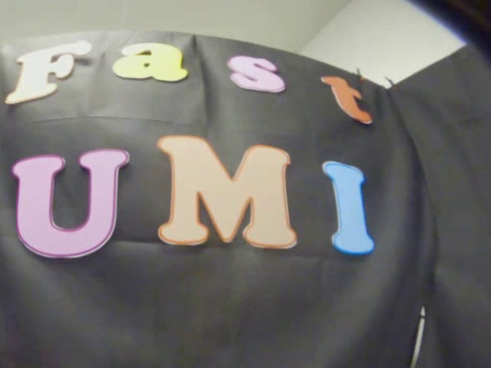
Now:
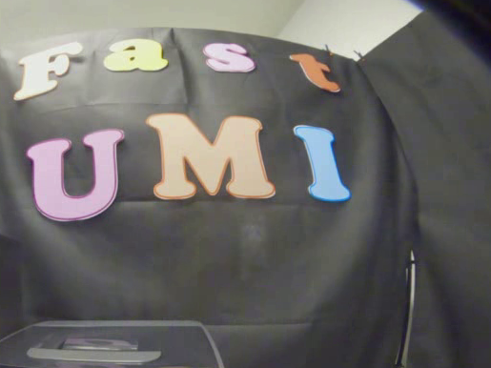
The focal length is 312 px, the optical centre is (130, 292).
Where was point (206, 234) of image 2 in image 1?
[214, 286]
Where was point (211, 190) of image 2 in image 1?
[225, 235]
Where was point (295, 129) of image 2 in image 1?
[324, 165]
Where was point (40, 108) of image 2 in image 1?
[34, 115]
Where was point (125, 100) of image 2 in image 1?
[134, 114]
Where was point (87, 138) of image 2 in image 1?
[84, 158]
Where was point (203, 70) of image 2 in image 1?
[227, 85]
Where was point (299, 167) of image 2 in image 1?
[325, 212]
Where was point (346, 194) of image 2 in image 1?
[370, 245]
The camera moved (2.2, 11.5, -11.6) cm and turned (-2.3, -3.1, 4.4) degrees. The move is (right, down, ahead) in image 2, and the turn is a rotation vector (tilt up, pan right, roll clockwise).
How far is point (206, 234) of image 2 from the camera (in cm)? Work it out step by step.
Same point in image 1: (214, 286)
Lens distortion: too large to triangulate
Estimated depth ≈ 77.7 cm
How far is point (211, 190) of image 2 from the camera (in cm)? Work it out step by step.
Same point in image 1: (225, 235)
Lens distortion: too large to triangulate
Estimated depth ≈ 75.1 cm
